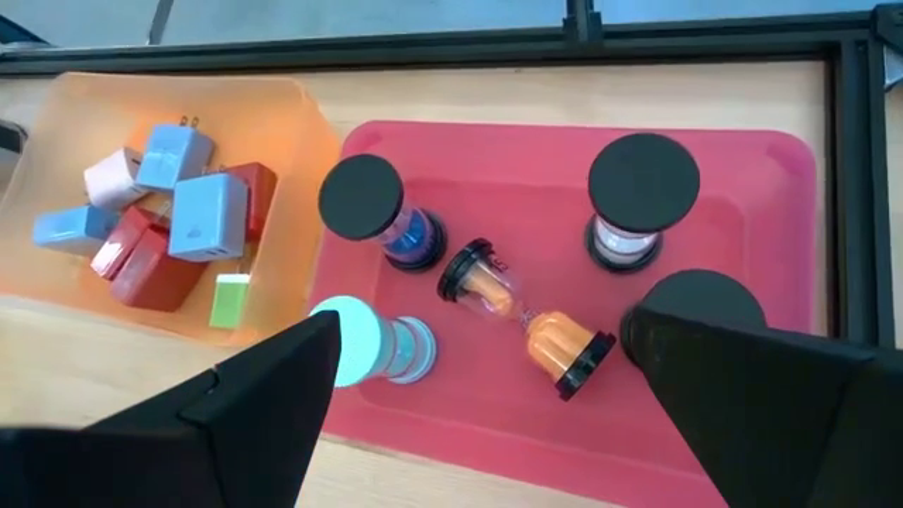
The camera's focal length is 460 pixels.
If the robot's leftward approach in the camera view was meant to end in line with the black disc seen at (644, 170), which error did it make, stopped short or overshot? Overshot
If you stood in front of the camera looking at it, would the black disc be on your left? Yes
